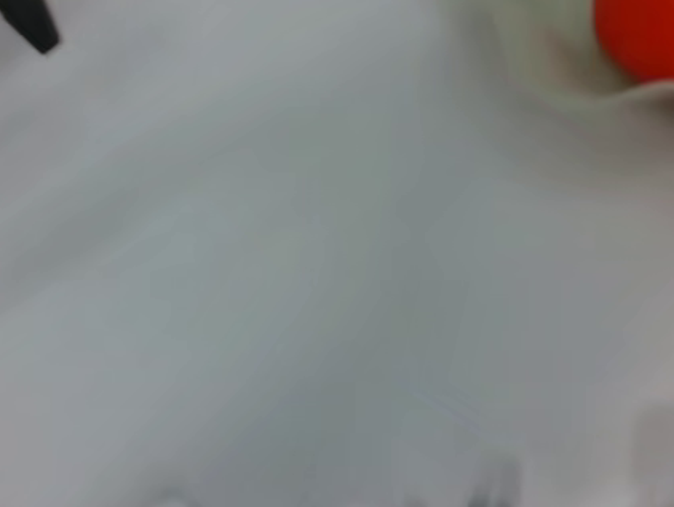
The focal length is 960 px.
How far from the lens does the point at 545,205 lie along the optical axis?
1.178 ft

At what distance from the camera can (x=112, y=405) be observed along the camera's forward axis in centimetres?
36.8

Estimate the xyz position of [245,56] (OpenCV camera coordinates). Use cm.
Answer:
(-4.1, -8.8, 43.4)

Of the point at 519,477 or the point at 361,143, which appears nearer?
the point at 519,477

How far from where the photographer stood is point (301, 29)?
432 mm

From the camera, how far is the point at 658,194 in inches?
13.75

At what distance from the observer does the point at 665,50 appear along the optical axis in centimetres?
32.8

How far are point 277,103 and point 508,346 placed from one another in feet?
0.496

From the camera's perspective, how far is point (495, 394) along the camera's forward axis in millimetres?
331

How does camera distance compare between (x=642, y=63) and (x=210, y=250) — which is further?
(x=210, y=250)

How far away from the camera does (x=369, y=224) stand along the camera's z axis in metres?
0.376

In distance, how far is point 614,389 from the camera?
0.322 m

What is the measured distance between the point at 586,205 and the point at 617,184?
0.043 ft

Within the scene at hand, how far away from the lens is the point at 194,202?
1.323ft

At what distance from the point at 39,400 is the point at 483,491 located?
0.580 feet

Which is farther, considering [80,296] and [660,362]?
[80,296]

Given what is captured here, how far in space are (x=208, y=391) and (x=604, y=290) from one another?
14.7 cm

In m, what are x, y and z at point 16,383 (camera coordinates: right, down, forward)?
(-0.128, 0.052, 0.385)

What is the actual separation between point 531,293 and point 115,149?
0.196 m

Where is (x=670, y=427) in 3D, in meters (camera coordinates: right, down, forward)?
(0.105, 0.055, 0.312)

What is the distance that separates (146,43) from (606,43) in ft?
0.702
